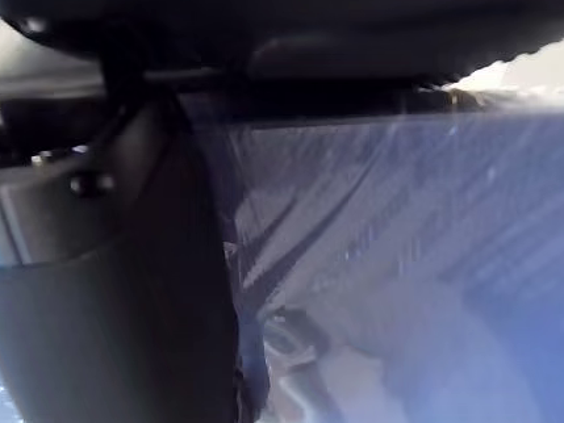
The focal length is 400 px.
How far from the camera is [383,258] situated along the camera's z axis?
3.12 inches

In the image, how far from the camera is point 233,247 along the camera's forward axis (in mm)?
78

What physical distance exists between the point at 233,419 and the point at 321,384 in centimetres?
2.5

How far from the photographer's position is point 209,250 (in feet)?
0.219

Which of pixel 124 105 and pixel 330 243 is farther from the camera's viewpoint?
pixel 330 243

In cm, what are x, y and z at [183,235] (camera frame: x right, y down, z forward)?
(-1.5, 0.4, 6.0)

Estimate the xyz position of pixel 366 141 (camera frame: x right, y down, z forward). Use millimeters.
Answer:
(15, -12, 70)

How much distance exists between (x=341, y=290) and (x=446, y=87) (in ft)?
0.141

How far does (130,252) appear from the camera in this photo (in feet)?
0.169

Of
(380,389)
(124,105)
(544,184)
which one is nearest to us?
(124,105)

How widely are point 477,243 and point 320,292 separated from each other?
3.2 centimetres

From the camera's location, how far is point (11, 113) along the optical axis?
52 millimetres

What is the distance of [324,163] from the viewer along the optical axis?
71 mm

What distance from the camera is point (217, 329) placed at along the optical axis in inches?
2.70

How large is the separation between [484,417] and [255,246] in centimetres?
7.1

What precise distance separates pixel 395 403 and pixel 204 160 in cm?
7.3

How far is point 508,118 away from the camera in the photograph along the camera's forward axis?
0.068 meters

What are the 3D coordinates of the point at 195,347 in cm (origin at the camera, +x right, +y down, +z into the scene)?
(-1.4, 2.2, 6.3)

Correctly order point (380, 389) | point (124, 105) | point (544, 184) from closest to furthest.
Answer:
point (124, 105) < point (544, 184) < point (380, 389)

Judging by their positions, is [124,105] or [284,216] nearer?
[124,105]

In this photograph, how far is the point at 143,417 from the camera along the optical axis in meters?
0.059

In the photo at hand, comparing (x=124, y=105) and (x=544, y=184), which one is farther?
(x=544, y=184)
